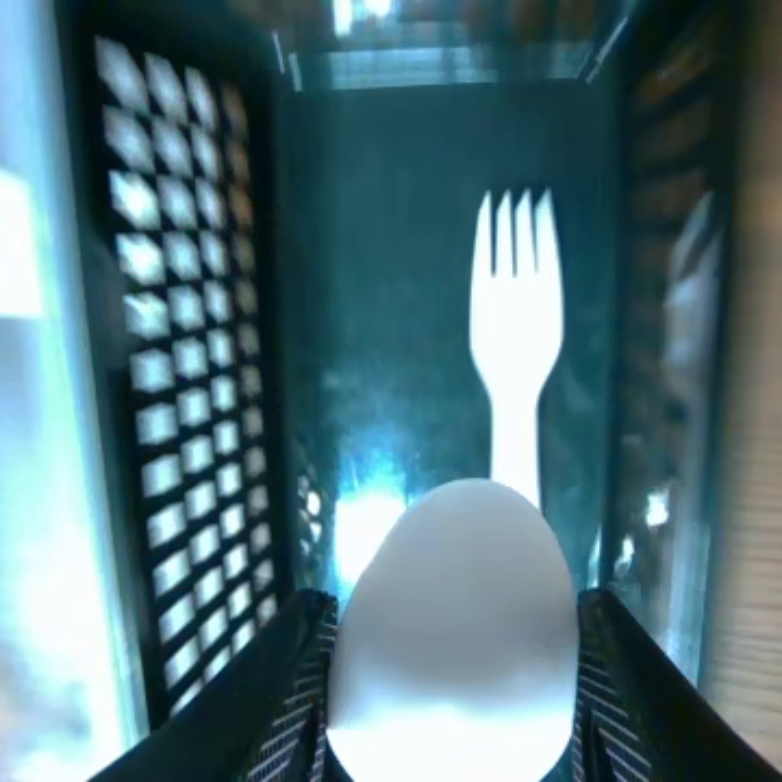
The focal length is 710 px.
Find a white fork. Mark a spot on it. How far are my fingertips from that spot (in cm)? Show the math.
Where the fingertips would meet: at (446, 647), depth ≈ 9.5 cm
White fork: at (513, 303), depth ≈ 20.0 cm
Ahead = object depth − fingertip depth = 20.0 − 9.5 = 10.5 cm
Right of the fingertips ≈ 1.9 cm
Down from the fingertips ≈ -5.9 cm
Straight-line distance = √(ahead² + right² + down²) = √(10.5² + 1.9² + (-5.9)²) = 12.2 cm
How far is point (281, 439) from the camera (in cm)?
21.9
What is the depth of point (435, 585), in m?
0.089
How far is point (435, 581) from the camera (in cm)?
8.9
